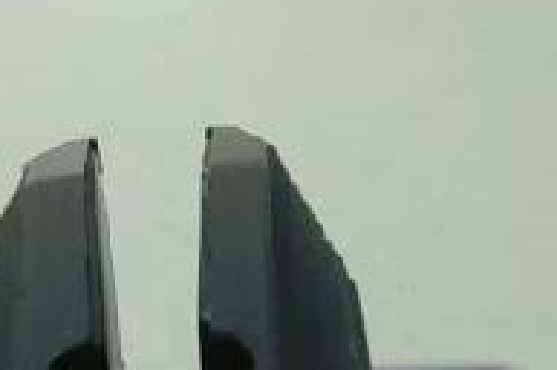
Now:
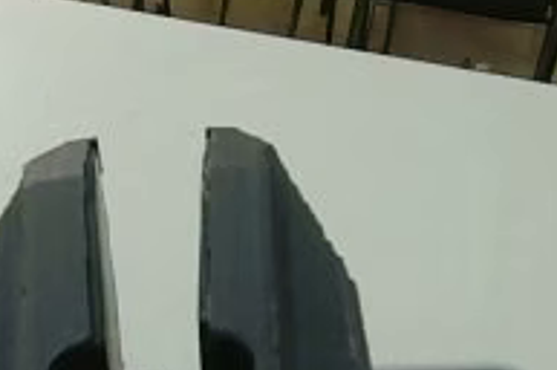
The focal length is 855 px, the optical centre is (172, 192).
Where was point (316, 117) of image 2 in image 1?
out of view
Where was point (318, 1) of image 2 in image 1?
out of view
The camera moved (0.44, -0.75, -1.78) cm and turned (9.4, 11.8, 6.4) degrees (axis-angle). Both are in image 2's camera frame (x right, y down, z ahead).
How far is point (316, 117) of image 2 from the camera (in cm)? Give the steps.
Match in image 1: out of view, so can't triangulate
Estimated depth ≈ 49.9 cm
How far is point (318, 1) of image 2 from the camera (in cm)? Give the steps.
Match in image 1: out of view, so can't triangulate
Estimated depth ≈ 255.3 cm
